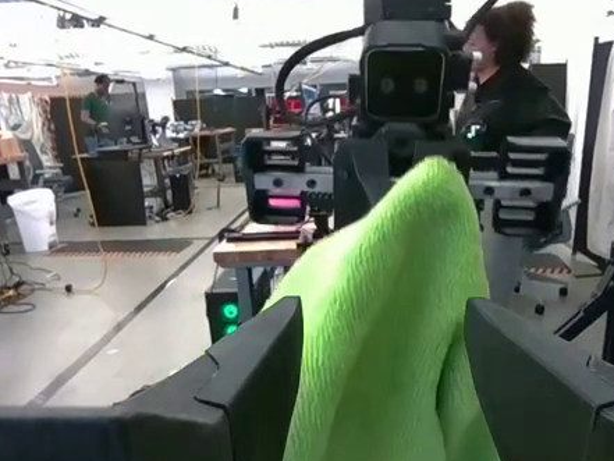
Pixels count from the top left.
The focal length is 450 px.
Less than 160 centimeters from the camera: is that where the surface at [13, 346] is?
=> No
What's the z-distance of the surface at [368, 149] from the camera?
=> 24.3 centimeters
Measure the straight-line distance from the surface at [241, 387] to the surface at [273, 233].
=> 185.5 centimeters
